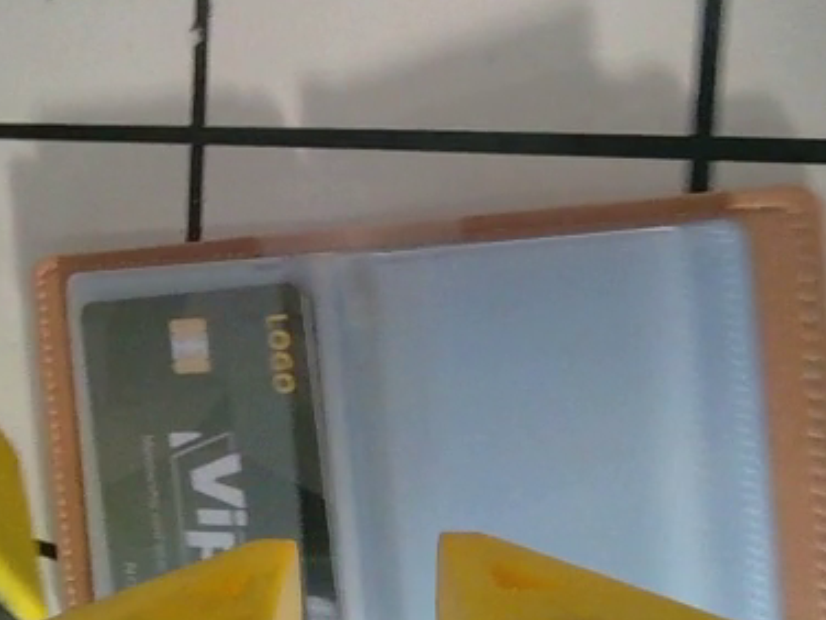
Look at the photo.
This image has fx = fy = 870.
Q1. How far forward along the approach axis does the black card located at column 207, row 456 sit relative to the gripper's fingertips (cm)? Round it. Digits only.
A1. 7

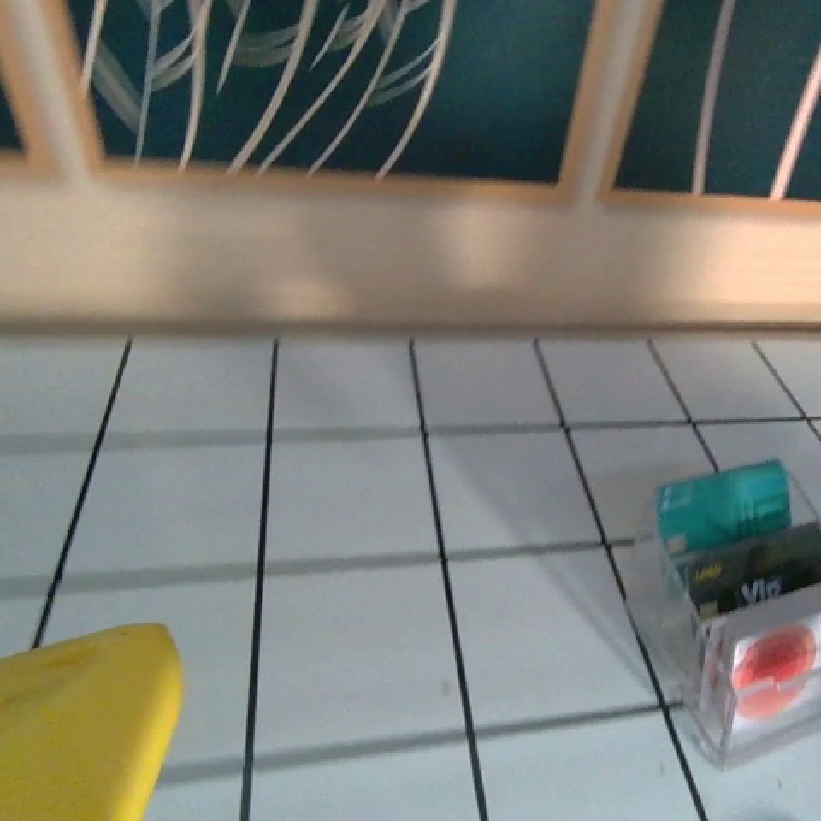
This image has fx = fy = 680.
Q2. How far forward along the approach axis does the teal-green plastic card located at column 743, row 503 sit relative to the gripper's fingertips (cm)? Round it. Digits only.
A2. 24

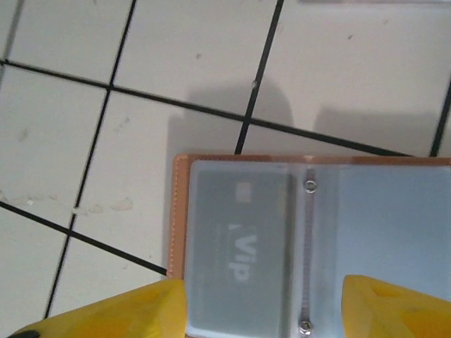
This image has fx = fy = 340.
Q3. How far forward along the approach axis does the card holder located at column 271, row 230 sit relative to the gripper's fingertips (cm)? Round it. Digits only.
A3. 8

